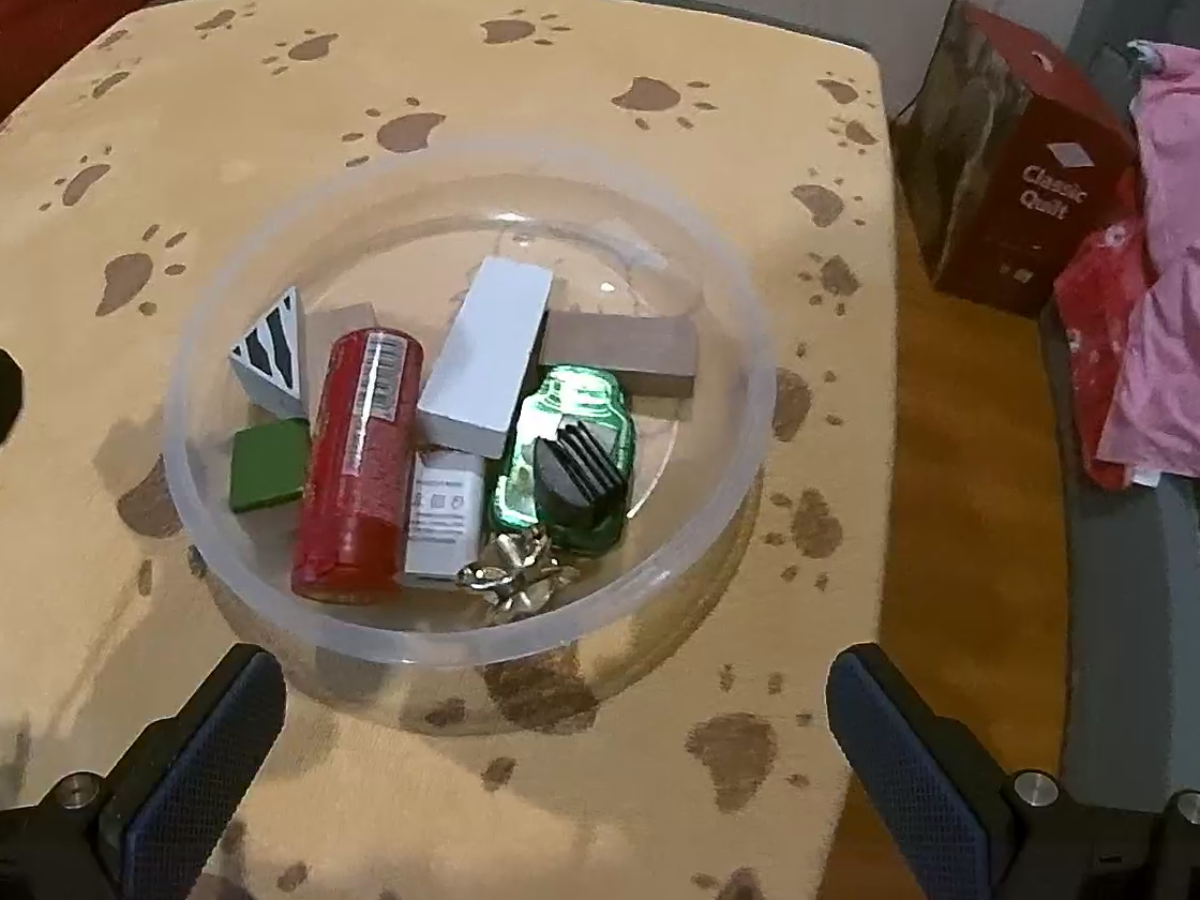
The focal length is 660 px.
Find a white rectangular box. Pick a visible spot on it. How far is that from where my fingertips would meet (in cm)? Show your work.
Where the fingertips would meet: at (564, 640), depth ≈ 12.9 cm
White rectangular box: at (469, 396), depth ≈ 21.0 cm
Forward = object depth - fingertip depth = 21.0 - 12.9 = 8.1 cm
Right of the fingertips ≈ -3.0 cm
Down from the fingertips ≈ -5.6 cm
Distance = √(forward² + right² + down²) = √(8.1² + (-3.0)² + (-5.6)²) = 10.3 cm
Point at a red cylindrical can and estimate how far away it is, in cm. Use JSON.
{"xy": [350, 537], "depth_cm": 18.2}
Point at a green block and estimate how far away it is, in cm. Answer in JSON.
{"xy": [267, 460], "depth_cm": 21.1}
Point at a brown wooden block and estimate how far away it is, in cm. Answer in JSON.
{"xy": [648, 354], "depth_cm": 24.2}
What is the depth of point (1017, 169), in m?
0.93
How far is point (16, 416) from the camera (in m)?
0.09
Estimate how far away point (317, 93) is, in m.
0.36
